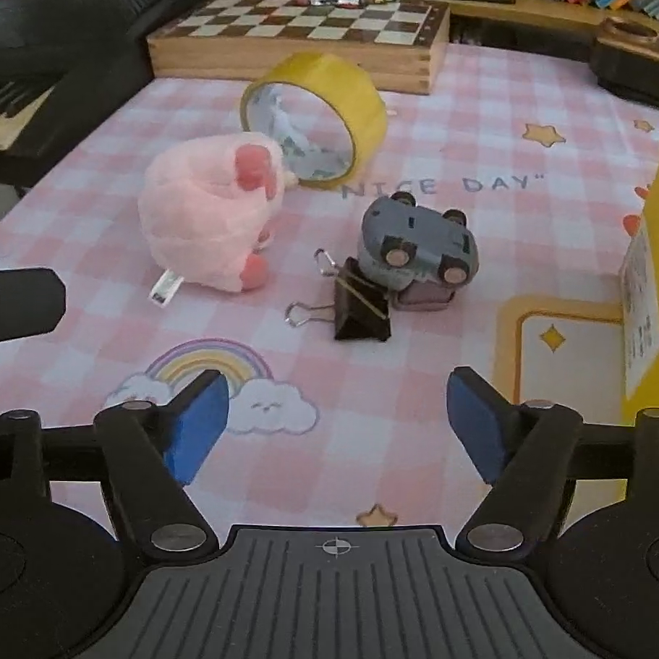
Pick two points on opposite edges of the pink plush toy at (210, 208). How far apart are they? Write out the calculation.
Real size ≈ 8.1 cm
Edges: (189, 283), (233, 133)
Size in the image = √((233 - 189)² + (283 - 133)²) = 156 px
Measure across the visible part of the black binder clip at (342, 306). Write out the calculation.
Real size ≈ 4.1 cm
Edges: (334, 336), (356, 261)
Size in the image = √((356 - 334)² + (336 - 261)²) = 78 px
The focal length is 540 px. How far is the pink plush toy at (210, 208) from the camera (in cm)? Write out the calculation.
Distance = focal length · real size / size in the image = 540 · 8.1 / 156 = 28.0 cm
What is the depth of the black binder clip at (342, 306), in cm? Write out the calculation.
Distance = focal length · real size / size in the image = 540 · 4.1 / 78 = 28.4 cm
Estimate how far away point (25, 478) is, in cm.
6.1
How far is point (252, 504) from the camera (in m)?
0.207
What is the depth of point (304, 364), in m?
0.260
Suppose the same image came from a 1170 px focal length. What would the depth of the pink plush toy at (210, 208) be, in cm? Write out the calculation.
Distance = focal length · real size / size in the image = 1170 · 8.1 / 156 = 60.8 cm
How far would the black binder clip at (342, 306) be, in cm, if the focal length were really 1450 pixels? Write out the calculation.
Distance = focal length · real size / size in the image = 1450 · 4.1 / 78 = 76.2 cm
